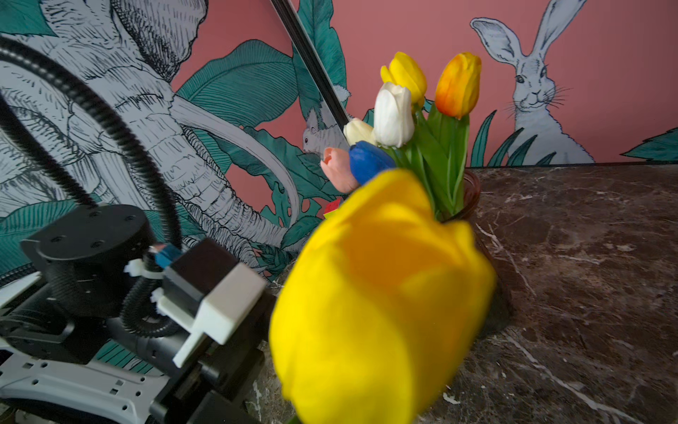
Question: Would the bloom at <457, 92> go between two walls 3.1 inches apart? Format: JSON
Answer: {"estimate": true}

